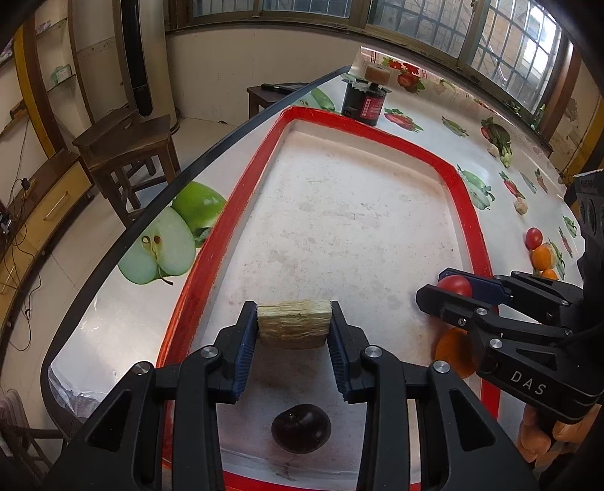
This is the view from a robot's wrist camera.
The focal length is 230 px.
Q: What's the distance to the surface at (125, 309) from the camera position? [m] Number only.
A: 0.114
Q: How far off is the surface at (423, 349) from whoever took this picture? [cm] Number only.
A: 12.9
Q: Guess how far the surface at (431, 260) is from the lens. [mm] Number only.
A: 168
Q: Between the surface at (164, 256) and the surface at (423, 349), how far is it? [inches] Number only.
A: 7.3
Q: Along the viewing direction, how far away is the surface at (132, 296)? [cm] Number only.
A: 12.0
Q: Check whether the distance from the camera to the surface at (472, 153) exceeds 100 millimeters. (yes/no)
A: yes
